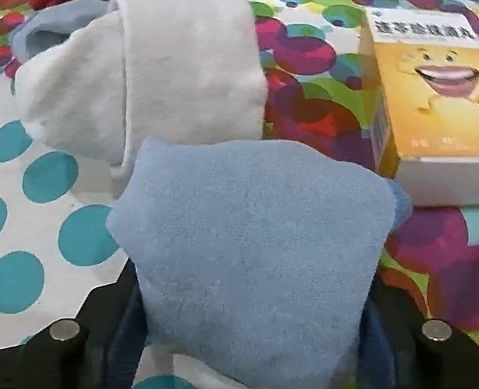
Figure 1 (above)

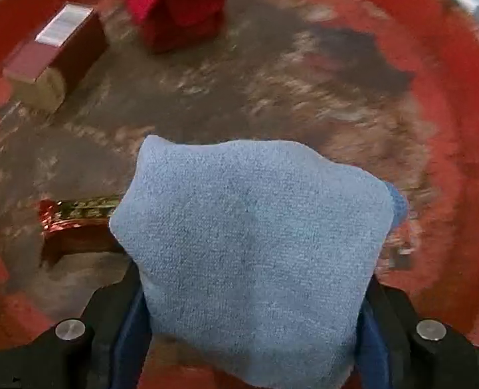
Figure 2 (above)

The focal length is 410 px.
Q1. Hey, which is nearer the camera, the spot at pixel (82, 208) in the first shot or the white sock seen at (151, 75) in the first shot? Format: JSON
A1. {"estimate": "white sock seen at (151, 75) in the first shot"}

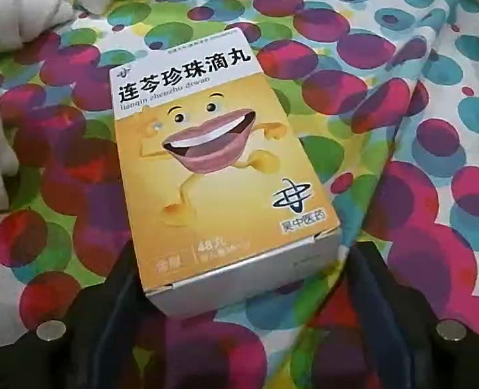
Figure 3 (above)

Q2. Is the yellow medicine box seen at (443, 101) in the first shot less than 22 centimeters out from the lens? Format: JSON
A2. {"estimate": true}

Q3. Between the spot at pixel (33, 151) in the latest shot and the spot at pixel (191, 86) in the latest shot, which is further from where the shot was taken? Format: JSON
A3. {"estimate": "spot at pixel (33, 151) in the latest shot"}

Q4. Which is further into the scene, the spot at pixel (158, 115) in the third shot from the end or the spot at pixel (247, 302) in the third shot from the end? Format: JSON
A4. {"estimate": "spot at pixel (158, 115) in the third shot from the end"}

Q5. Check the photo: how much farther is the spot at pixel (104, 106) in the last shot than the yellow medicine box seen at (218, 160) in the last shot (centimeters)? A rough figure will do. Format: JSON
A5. {"estimate_cm": 6}

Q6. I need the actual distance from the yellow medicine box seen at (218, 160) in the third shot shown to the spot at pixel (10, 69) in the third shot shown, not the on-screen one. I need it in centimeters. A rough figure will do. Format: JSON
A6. {"estimate_cm": 15}

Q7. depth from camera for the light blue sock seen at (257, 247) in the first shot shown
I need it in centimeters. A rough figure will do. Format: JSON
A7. {"estimate_cm": 9}

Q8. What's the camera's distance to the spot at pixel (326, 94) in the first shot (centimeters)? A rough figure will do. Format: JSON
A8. {"estimate_cm": 17}

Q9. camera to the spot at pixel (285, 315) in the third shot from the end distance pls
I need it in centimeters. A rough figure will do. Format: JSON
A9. {"estimate_cm": 9}

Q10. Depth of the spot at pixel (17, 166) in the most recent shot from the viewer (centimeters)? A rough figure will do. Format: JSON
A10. {"estimate_cm": 14}

